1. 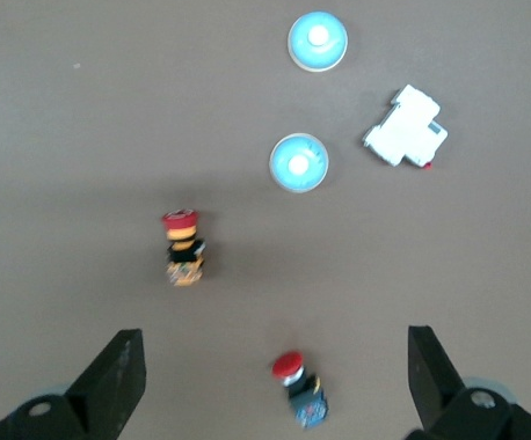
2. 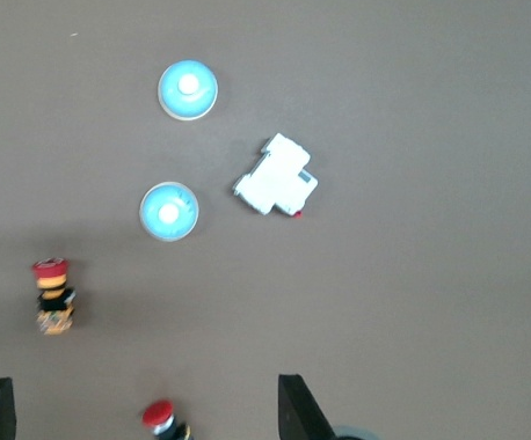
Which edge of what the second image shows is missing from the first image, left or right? right
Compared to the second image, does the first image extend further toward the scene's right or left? left
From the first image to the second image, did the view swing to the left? no
